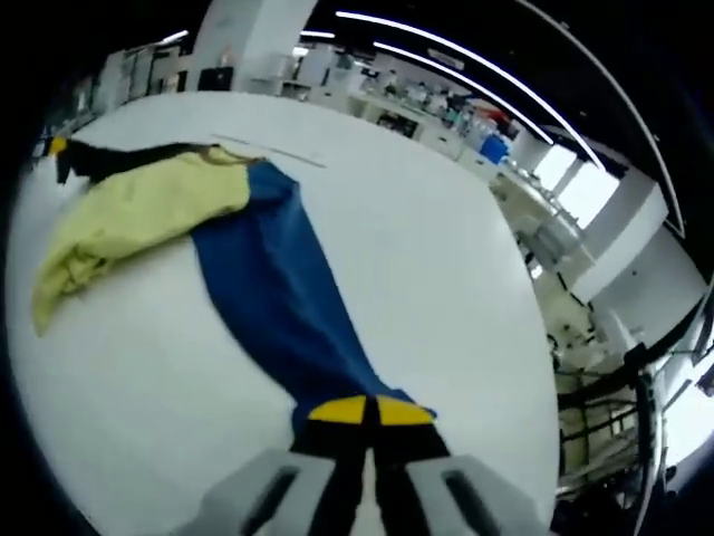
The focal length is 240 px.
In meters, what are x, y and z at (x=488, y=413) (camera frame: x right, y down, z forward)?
(0.115, 0.120, 0.177)

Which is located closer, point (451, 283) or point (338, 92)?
point (451, 283)

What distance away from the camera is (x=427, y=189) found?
470mm

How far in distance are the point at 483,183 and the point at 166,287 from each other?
0.963m

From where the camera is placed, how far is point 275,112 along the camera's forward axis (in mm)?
544

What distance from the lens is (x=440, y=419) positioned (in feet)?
0.529

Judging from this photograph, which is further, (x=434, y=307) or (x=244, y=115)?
(x=244, y=115)

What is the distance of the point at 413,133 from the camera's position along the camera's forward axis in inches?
141.79

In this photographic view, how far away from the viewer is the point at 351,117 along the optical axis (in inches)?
28.83

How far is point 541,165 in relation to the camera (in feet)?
12.277

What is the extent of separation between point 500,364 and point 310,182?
351 millimetres

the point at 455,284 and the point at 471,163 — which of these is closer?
the point at 455,284

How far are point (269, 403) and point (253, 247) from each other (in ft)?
0.463

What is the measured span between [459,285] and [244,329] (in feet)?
0.817

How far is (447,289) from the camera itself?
0.272m

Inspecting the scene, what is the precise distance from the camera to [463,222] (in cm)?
42.6

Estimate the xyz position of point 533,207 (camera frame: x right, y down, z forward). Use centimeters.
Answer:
(196.8, -93.6, 213.9)

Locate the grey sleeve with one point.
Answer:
(123,159)

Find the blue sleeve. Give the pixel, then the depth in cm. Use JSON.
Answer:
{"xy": [279, 290], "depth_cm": 18.4}
